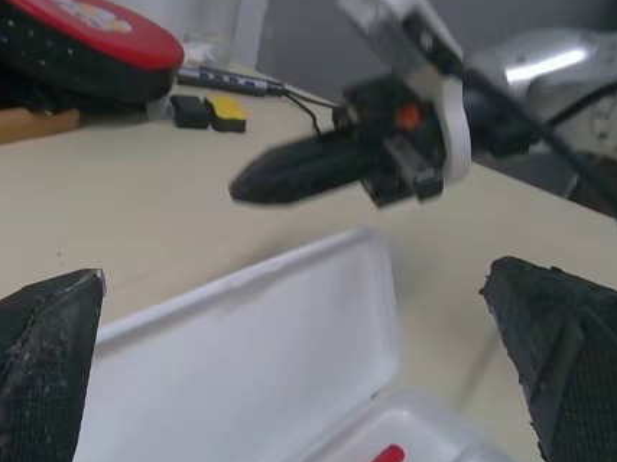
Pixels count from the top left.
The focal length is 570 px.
(1) Find which of the spot at pixel (45, 371) and the spot at pixel (481, 386) lies farther from the camera.
A. the spot at pixel (481, 386)
B. the spot at pixel (45, 371)
Solution: A.
(2) depth from camera for the spot at pixel (598, 376)
A. 13 cm
B. 8 cm
Solution: B.
(3) Q: distance between the spot at pixel (45, 371) and the spot at pixel (481, 386)?
A. 15 cm
B. 32 cm
C. 67 cm
D. 7 cm
Solution: B.
(4) Report the depth value at the spot at pixel (286, 150).
A. 139 cm
B. 303 cm
C. 64 cm
D. 29 cm
Solution: D.
(5) Less than 14 cm between the lens and the spot at pixel (164, 365)?
A. Yes
B. No
Solution: B.
